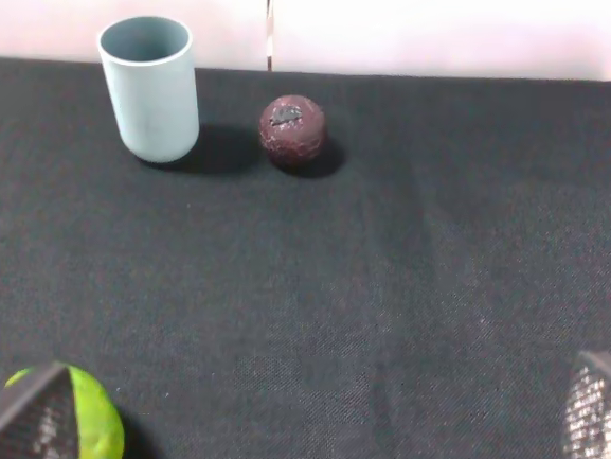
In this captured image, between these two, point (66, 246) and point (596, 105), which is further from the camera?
point (596, 105)

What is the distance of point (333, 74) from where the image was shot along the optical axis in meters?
0.651

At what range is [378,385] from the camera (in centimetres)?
41.7

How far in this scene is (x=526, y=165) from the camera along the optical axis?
0.568 m

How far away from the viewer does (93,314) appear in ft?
1.459

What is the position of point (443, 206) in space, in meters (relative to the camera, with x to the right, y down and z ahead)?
(0.113, -0.019, 0.530)

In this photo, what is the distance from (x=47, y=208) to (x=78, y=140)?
0.082 meters

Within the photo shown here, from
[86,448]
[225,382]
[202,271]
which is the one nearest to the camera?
[86,448]

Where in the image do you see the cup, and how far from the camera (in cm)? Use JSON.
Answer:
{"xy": [151, 86], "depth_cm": 49.5}

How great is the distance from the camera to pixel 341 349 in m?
0.433

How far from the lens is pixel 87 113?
58.9cm

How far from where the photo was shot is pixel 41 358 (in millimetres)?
419

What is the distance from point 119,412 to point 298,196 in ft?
0.725

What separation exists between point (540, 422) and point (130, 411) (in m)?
0.254

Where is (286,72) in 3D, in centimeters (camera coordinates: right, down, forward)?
(-1.9, -15.7, 65.1)

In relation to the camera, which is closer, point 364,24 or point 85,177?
point 85,177

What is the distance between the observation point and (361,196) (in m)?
0.533

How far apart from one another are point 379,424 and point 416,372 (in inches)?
1.80
